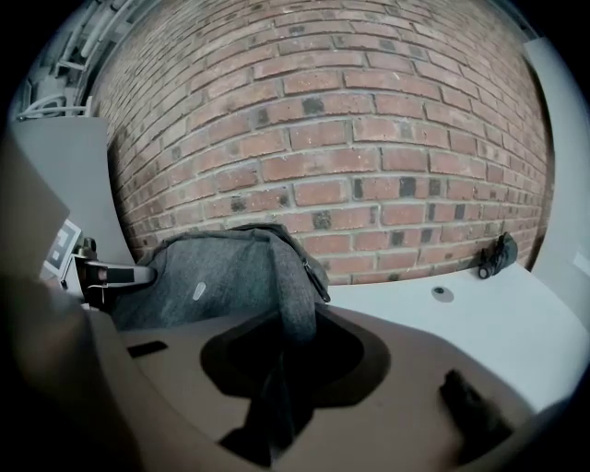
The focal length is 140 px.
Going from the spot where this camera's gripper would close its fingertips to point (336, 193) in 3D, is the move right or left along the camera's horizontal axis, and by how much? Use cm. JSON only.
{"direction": "right", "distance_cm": 8.6}

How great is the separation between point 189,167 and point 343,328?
442 millimetres

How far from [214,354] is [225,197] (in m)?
0.33

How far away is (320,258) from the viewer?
335 millimetres

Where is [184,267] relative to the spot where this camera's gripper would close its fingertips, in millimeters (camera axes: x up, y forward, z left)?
(16, 27, 124)

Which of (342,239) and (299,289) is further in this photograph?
(342,239)

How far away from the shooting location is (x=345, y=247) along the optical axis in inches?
12.43

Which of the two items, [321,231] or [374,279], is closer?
[321,231]

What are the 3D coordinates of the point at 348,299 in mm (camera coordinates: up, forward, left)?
(-153, 309, -122)

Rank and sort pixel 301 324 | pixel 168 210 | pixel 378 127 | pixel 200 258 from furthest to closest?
pixel 168 210 → pixel 378 127 → pixel 200 258 → pixel 301 324

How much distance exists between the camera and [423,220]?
26.4cm

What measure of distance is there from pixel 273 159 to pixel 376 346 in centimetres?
31.0

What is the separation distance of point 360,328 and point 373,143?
0.31 m

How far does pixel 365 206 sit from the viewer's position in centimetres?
27.5

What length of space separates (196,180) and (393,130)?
465 mm

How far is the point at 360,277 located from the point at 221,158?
453mm

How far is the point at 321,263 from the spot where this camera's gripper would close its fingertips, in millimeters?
242

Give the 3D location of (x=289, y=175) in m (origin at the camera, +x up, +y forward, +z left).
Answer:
(0.123, 0.271, 0.016)

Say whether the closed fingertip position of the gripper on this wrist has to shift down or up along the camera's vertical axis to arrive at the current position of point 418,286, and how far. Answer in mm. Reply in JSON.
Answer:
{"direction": "down", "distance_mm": 76}

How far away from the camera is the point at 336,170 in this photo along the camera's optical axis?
0.841 feet

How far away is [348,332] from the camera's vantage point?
6.1 cm

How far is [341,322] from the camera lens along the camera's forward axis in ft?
0.23

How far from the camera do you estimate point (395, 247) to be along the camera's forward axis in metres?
0.30

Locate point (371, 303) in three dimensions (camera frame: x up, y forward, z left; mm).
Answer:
(-157, 282, -172)

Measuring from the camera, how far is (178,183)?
1.015 feet

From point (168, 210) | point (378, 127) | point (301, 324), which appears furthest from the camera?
point (168, 210)

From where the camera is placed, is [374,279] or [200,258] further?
[374,279]
